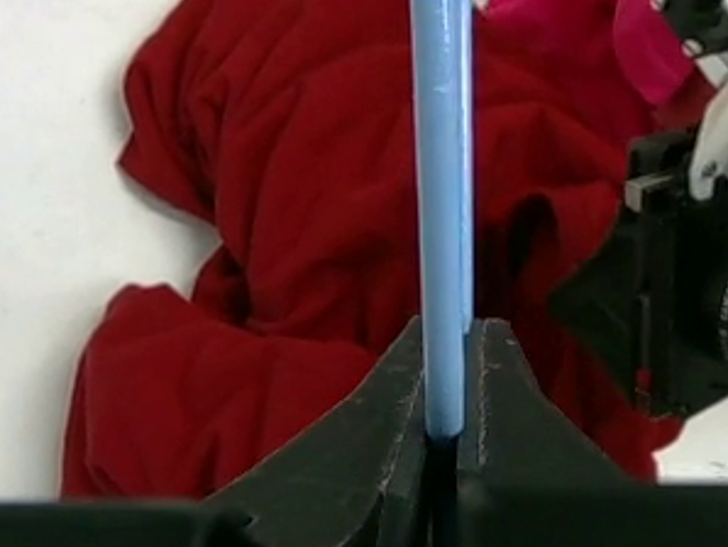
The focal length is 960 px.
Q: Give me the range from the camera to pixel <550, 470>. Use inches. A rough figure will do.
A: 3 in
Q: Compute the depth of pixel <142, 289> in camera coordinates. Use inches. A rough figure will do.
A: 16 in
Q: What's the camera depth reading for pixel <692, 426>, in inches? A rough figure will do.
A: 19 in
Q: farther from camera: pixel <697, 313> or pixel <62, 30>?
A: pixel <62, 30>
Q: Estimate the real-world distance between pixel <697, 313> and pixel <418, 396>. Use inches. A rough figure will do.
A: 8 in
Q: I need to know which is nearer the camera, pixel <418, 396> or pixel <665, 40>.
A: pixel <418, 396>
